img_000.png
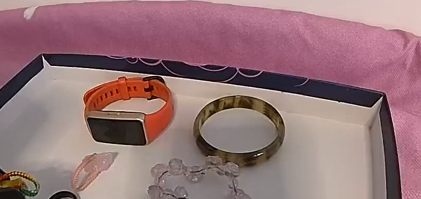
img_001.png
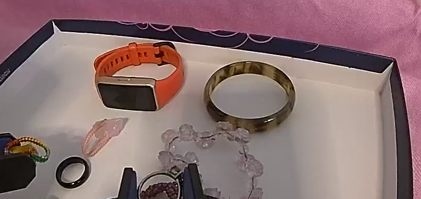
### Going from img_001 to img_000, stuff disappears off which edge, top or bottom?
bottom

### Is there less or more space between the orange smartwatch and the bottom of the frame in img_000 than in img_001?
less

